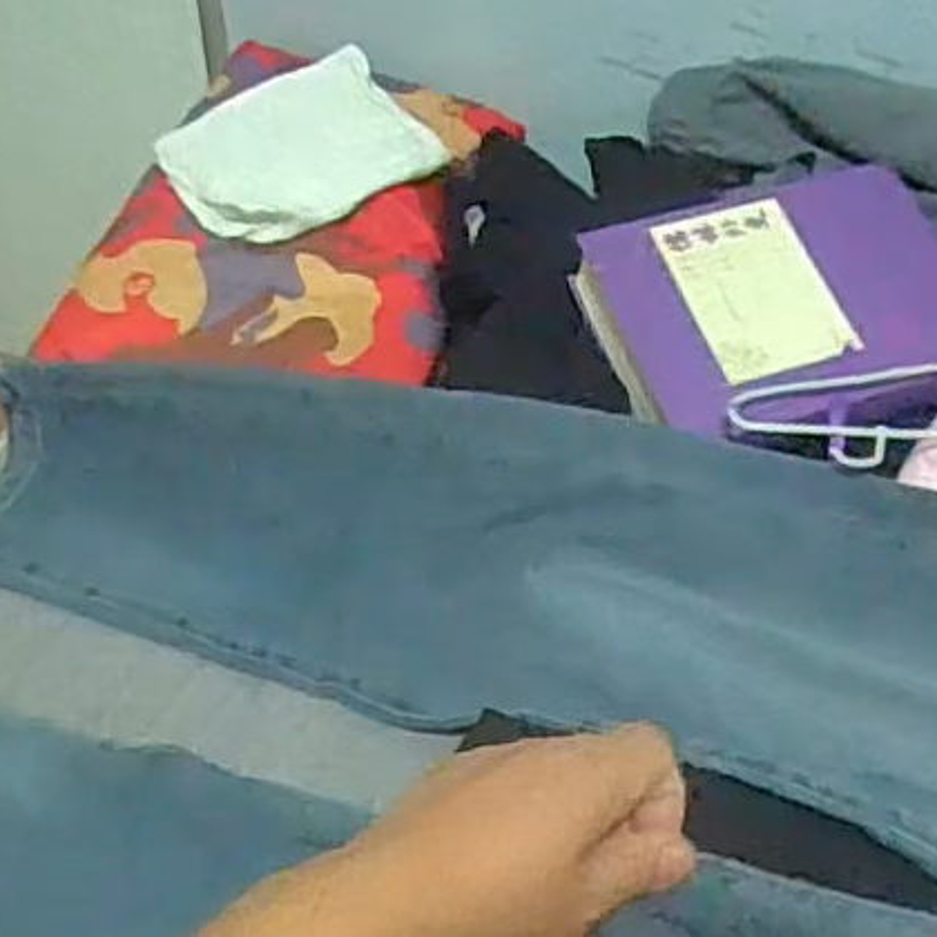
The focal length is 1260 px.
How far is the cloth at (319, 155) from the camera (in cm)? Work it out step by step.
Edge pixels: (184, 206), (396, 102)
Actual span: about 14.1 cm
Span in pixels = sqrt((396 - 184)^2 + (206 - 102)^2) = 236 px
Depth = focal length * actual span / span in pixels = 1260 * 14.1 / 236 = 75.3 cm
